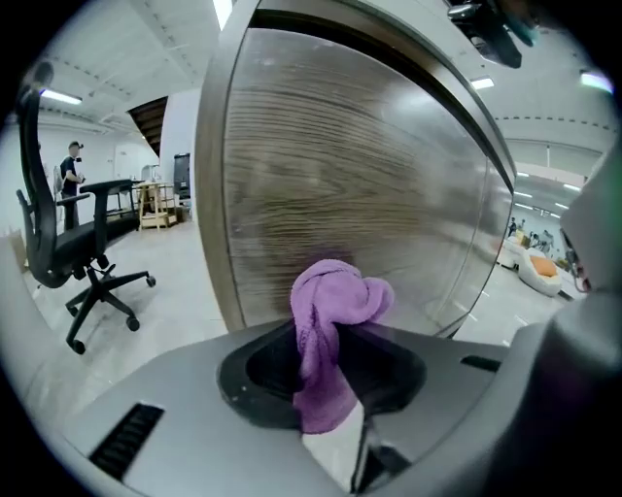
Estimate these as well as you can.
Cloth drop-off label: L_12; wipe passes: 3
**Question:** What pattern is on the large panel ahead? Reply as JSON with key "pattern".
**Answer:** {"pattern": "wood grain"}

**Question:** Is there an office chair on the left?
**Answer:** Yes, a black office chair is on the left.

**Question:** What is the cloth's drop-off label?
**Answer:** The cloth's drop-off label is L_12.

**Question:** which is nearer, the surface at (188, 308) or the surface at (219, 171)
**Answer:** the surface at (219, 171)

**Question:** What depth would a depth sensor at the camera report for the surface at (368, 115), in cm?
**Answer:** roughly 8.3 cm

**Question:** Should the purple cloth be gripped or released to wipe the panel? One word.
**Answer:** Gripped

